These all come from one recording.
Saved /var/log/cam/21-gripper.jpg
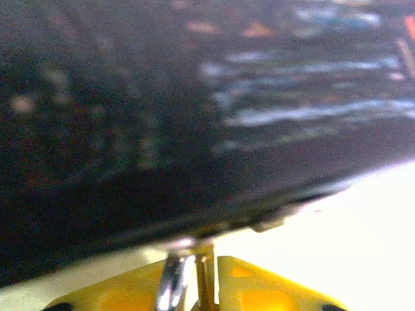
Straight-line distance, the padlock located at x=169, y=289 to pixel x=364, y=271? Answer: 4.2in
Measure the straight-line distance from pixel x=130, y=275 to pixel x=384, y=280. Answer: 4.9in
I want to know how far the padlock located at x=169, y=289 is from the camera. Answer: 2.9in
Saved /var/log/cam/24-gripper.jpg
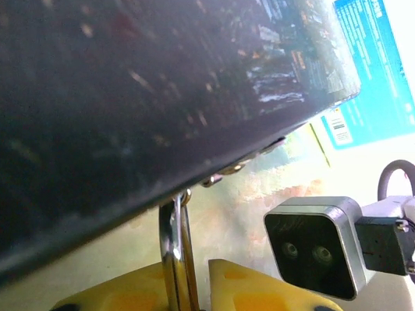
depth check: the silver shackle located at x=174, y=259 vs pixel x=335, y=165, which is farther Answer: pixel x=335, y=165
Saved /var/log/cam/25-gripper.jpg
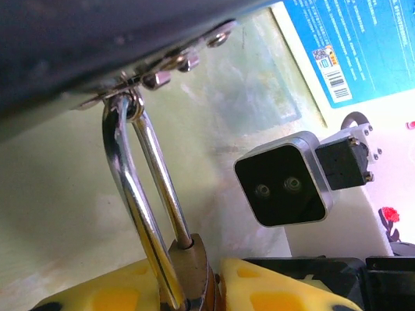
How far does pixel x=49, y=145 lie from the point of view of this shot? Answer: 4.1in
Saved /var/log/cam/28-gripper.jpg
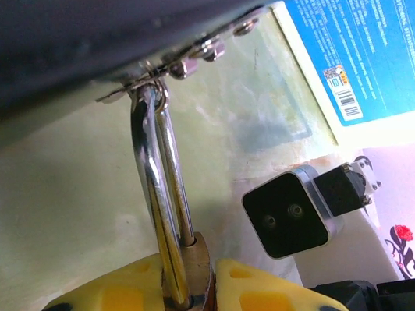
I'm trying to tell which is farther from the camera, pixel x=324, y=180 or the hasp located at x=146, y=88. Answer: pixel x=324, y=180
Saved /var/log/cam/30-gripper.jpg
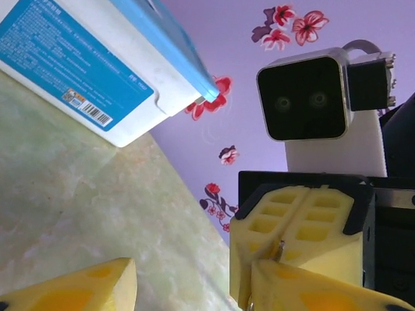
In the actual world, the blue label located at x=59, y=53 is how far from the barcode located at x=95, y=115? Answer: 3.8in
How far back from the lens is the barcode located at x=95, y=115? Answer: 16.8in
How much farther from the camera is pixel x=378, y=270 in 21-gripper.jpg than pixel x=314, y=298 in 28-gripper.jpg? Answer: 3.0in
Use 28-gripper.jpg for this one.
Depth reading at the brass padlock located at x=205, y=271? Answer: 3.1in
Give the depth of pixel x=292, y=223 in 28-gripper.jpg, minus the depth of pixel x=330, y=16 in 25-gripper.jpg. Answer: -5.5in
